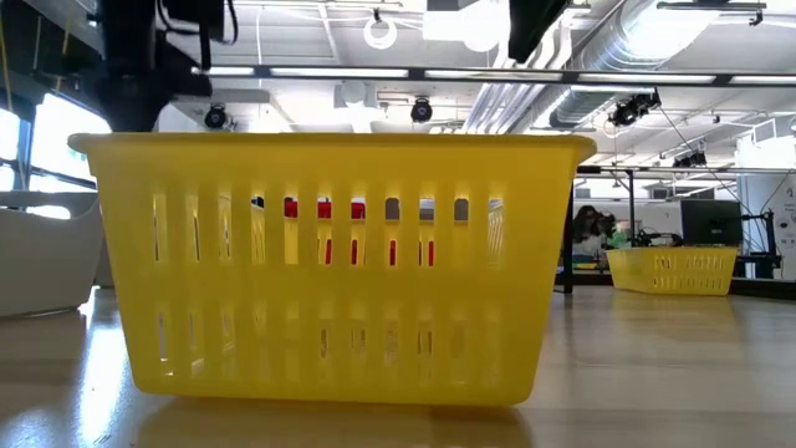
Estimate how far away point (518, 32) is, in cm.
43.7
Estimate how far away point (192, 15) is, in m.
0.474
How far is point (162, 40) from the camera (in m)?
0.487
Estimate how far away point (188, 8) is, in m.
0.465
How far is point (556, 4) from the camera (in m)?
0.457
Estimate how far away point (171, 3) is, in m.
0.467
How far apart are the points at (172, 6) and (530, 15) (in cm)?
40.6
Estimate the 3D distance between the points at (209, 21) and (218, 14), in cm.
1.6
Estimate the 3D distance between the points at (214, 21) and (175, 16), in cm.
4.1
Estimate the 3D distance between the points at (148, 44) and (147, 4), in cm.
4.1
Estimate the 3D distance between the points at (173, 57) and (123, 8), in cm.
7.6
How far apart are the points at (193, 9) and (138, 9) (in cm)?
5.6
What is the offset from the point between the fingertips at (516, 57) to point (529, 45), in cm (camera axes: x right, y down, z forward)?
1.6, -1.7, 0.6
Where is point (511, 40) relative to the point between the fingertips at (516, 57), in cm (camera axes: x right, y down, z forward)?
-1.3, -0.9, -2.5
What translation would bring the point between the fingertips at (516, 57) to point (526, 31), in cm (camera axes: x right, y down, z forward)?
0.0, -1.3, -3.7
